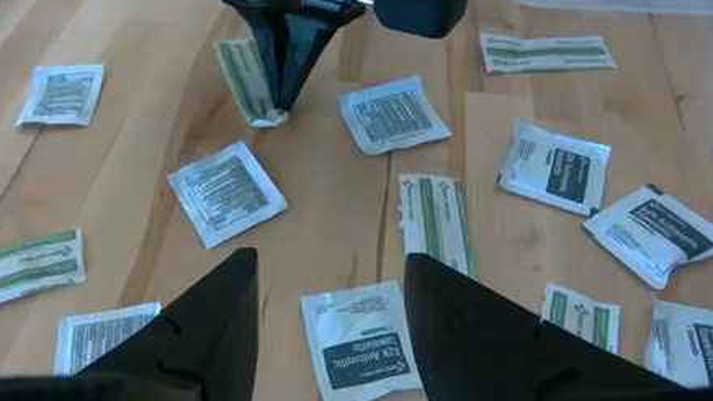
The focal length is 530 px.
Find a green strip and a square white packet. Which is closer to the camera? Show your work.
Green strip: pixel (64, 236), depth ≈ 29.7 cm
Square white packet: pixel (355, 321), depth ≈ 25.7 cm
Depths: 25.7 < 29.7
Closer: square white packet
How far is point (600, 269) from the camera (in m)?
0.267
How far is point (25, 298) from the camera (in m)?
0.275
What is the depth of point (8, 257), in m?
0.291
